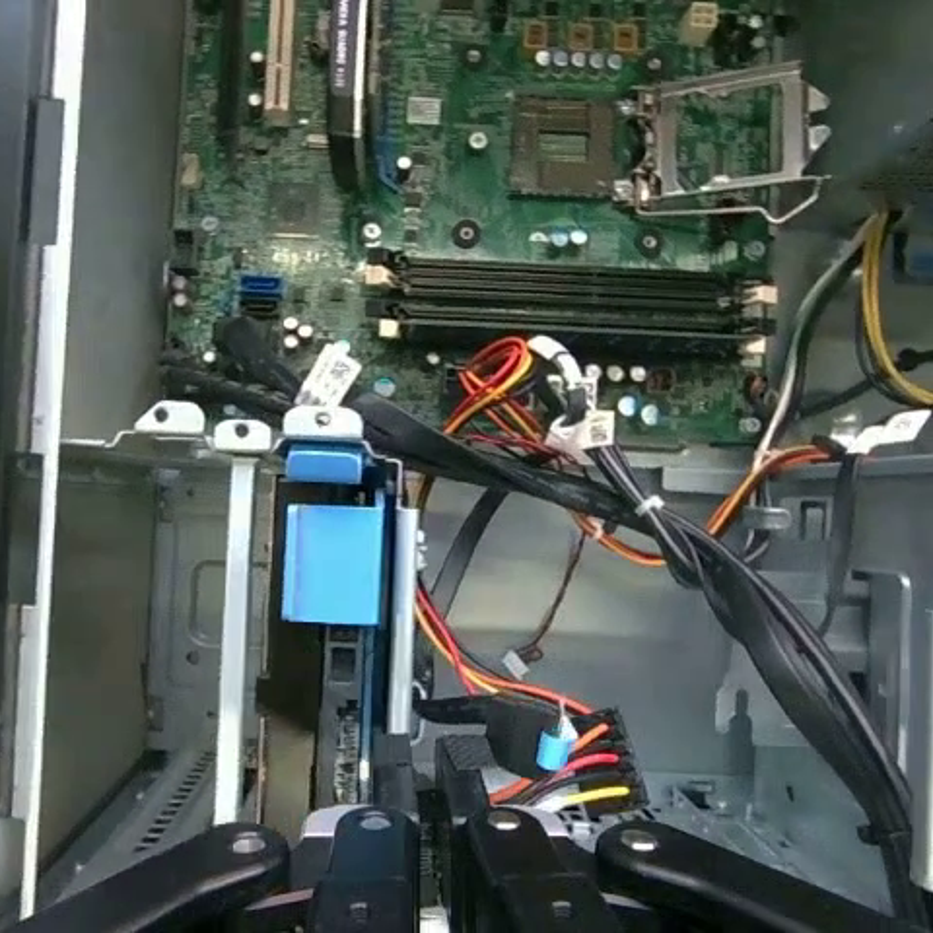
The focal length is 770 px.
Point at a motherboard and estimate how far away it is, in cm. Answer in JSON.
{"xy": [413, 183], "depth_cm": 31.6}
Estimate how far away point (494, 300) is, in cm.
30.6
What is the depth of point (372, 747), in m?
0.176
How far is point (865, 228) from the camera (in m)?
0.304
